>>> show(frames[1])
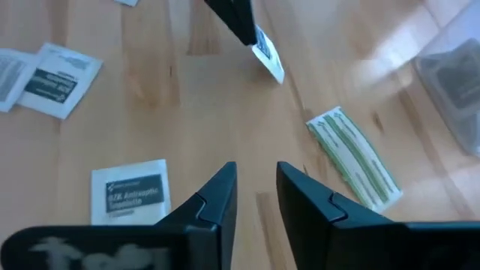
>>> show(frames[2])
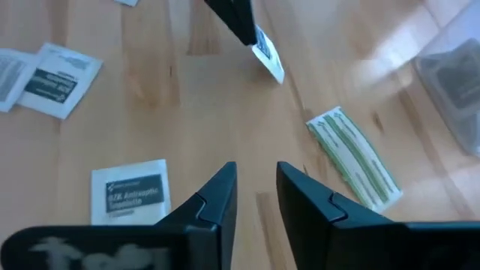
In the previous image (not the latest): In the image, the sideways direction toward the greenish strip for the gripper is right.
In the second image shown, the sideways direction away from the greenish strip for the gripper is left.
